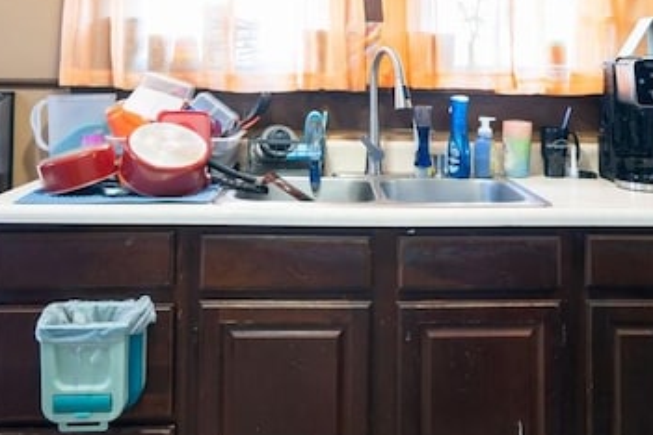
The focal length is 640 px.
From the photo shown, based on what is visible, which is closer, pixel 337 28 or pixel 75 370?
pixel 75 370

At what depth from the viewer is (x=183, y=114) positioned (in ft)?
5.59

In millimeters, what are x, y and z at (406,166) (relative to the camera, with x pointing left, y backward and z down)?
(-261, -2043, -168)

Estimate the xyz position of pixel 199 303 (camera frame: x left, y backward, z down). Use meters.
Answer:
(0.28, -1.47, 0.19)

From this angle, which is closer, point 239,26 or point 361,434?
point 361,434

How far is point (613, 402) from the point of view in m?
1.47

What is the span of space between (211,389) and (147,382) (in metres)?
0.14

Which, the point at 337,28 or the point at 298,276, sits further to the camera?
the point at 337,28

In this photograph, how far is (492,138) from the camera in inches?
78.2

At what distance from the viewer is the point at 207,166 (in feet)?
5.31

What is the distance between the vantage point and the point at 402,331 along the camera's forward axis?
1467 mm

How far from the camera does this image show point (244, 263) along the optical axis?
1457mm

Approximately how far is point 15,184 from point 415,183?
127 centimetres

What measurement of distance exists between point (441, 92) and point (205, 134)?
80cm

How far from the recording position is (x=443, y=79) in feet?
6.37

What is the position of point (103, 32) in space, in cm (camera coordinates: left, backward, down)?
(68, -196, -57)

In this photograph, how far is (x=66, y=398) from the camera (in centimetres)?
139

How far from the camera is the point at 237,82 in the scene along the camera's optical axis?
1.95 m

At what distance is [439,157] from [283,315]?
81cm

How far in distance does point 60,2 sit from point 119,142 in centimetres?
68

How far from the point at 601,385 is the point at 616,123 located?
795 mm
